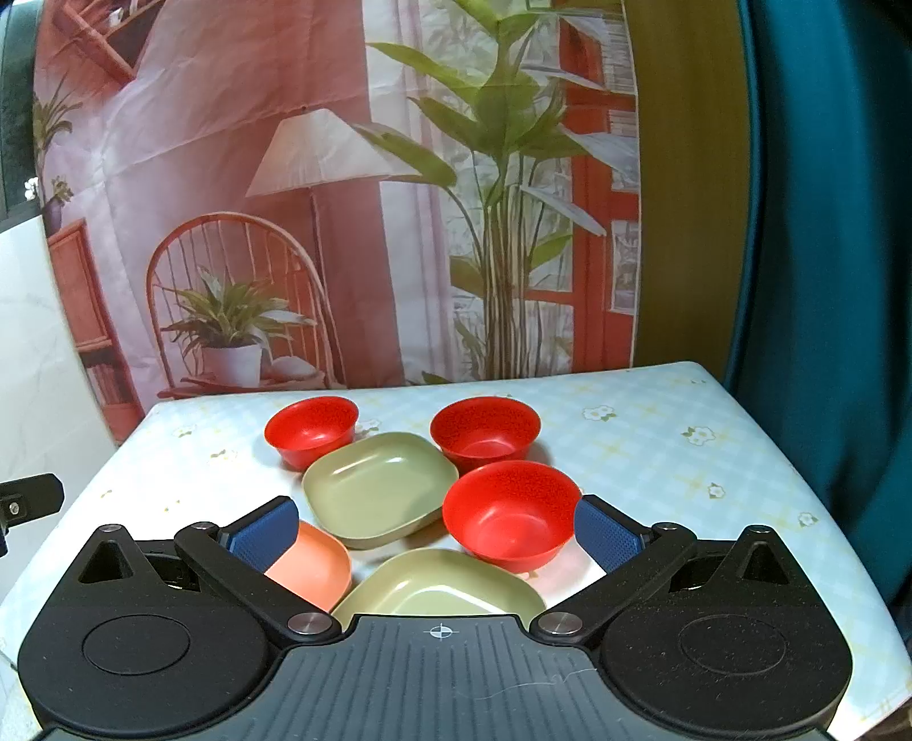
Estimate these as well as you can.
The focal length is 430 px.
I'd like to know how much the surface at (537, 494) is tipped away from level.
67°.
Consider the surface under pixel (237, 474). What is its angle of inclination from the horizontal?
0°.
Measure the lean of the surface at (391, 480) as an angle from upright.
86°.
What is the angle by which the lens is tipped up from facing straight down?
65°.
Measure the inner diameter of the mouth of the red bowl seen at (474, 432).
10.8cm.
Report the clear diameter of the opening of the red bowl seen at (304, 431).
10.3cm.
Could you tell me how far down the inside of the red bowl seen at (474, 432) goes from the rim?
4.4cm.
